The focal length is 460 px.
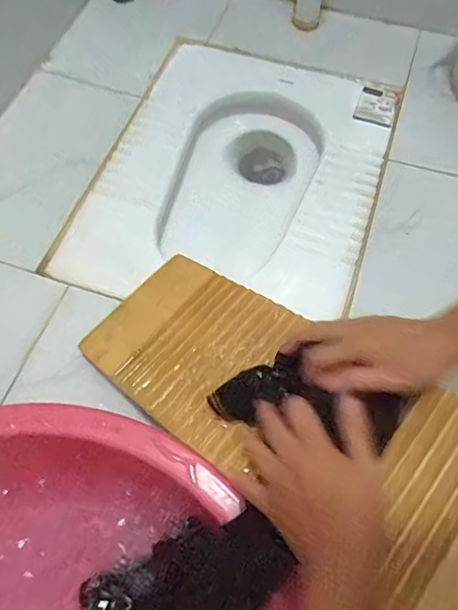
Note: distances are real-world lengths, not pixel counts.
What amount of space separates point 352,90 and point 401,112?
10.4 cm

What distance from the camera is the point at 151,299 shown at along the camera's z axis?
62.6cm

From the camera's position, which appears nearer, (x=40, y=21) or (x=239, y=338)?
(x=239, y=338)

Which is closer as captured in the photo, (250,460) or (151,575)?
(250,460)

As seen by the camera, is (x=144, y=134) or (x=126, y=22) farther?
(x=126, y=22)

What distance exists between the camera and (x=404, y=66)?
3.539 feet

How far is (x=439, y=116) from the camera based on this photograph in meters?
0.862

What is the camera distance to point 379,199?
0.775 m

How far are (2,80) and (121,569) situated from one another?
43.07 inches

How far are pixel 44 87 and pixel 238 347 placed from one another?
639 mm

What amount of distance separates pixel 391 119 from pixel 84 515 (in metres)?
0.828

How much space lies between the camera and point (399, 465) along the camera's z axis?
395 mm

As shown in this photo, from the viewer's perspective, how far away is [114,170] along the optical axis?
0.785 m

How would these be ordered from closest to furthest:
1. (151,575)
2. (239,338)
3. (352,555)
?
(352,555), (151,575), (239,338)

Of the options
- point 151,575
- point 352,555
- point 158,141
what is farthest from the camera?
point 158,141

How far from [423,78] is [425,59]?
258mm

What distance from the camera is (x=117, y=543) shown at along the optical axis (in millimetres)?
477

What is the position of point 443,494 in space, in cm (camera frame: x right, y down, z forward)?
(17.8, 15.7, 38.1)

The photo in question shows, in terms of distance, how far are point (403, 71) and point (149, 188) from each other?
722 mm

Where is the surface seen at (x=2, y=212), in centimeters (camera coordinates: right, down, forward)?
(-38.9, -15.9, 78.8)

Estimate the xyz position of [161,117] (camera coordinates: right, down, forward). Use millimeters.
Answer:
(-125, -348, 849)

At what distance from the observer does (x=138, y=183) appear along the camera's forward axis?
78.1 cm

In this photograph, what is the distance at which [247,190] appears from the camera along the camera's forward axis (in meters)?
0.963
